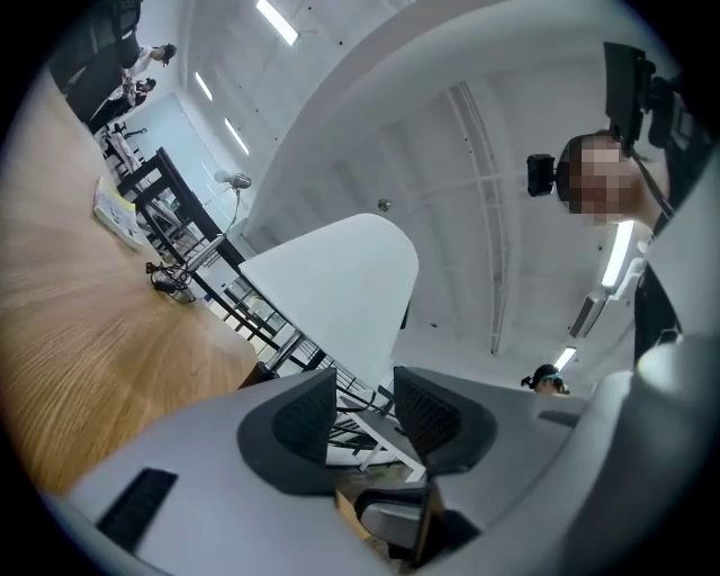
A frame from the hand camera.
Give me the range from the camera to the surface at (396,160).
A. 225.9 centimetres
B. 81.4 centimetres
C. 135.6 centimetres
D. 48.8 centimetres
A.
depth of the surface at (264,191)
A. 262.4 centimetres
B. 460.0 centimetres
A.
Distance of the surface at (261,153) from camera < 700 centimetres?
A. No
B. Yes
B.
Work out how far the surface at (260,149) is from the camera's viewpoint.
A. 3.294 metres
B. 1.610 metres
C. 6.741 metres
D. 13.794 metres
A.
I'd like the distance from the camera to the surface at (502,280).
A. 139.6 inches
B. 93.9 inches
B.
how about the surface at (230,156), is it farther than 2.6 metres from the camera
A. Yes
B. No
A.
